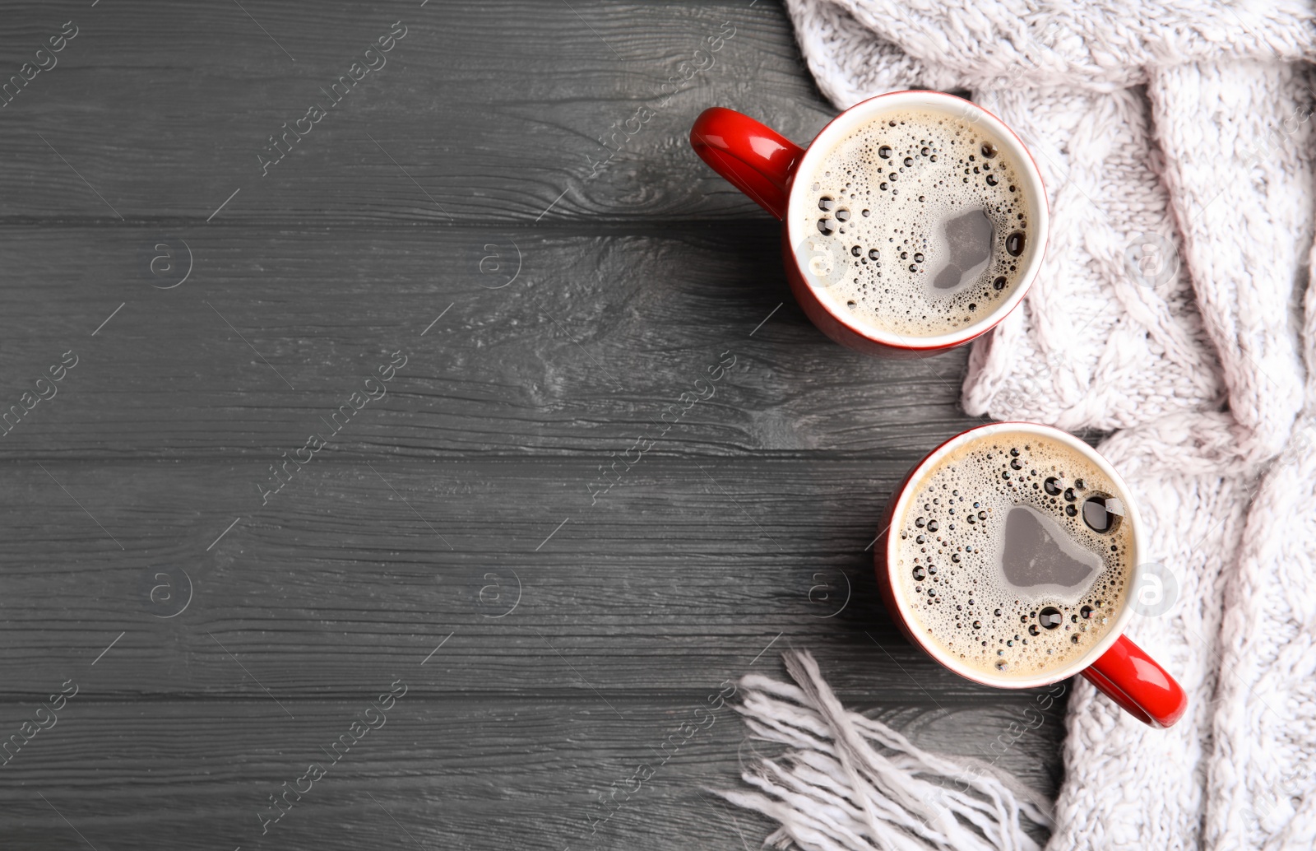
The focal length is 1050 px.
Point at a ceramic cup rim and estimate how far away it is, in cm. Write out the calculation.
Pixel: (870, 116)
Edge pixels: (804, 155), (1039, 267)
Span in the image = √((1039 - 804)² + (267 - 155)²) = 260 px
Real span ≈ 8.4 cm
Distance from the camera = focal length × real span / span in the image = 1050 × 8.4 / 260 = 33.9 cm
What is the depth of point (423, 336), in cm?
38.7
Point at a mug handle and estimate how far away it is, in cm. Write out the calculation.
Pixel: (1137, 684)
Edge pixels: (1102, 656), (1181, 717)
Span in the image = √((1181 - 1102)² + (717 - 656)²) = 100 px
Real span ≈ 3.1 cm
Distance from the camera = focal length × real span / span in the image = 1050 × 3.1 / 100 = 32.5 cm
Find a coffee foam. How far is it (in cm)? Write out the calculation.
Pixel: (975, 550)
Edge pixels: (991, 434), (1028, 676)
Span in the image = √((1028 - 991)² + (676 - 434)²) = 245 px
Real span ≈ 8.1 cm
Distance from the camera = focal length × real span / span in the image = 1050 × 8.1 / 245 = 34.7 cm
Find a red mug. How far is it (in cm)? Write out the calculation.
Pixel: (782, 199)
Edge pixels: (690, 141), (1035, 276)
Span in the image = √((1035 - 690)² + (276 - 141)²) = 370 px
Real span ≈ 11.9 cm
Distance from the camera = focal length × real span / span in the image = 1050 × 11.9 / 370 = 33.8 cm
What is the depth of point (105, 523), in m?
0.382
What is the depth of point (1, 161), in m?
0.388
